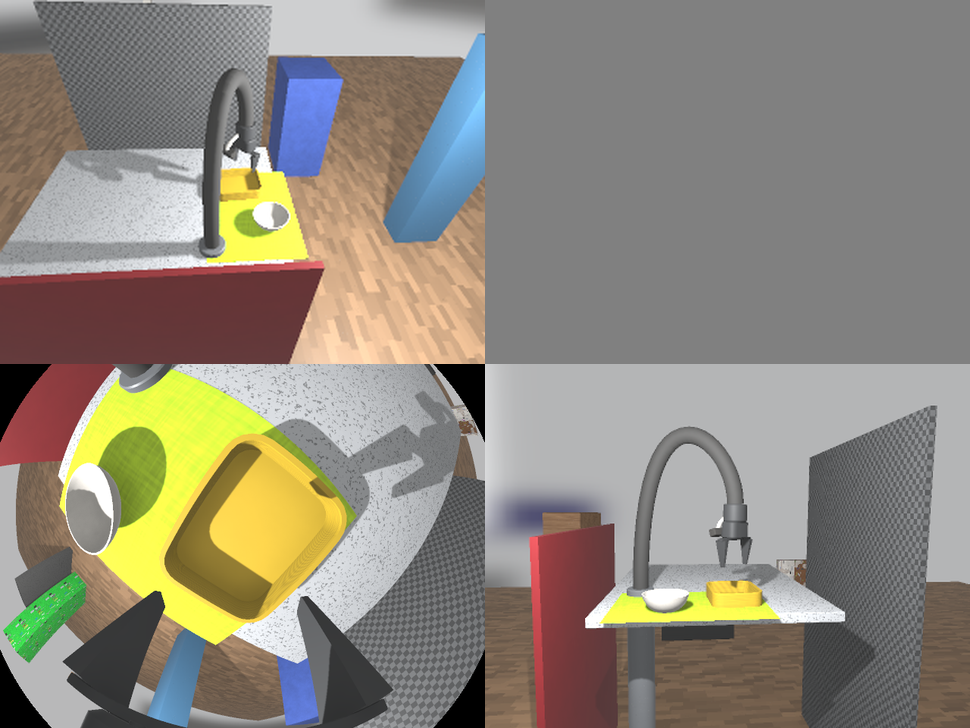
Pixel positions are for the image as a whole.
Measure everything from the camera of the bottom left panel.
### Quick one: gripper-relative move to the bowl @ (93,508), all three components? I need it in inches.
Left by 9.5 inches, up by 2.6 inches and forward by 4.3 inches

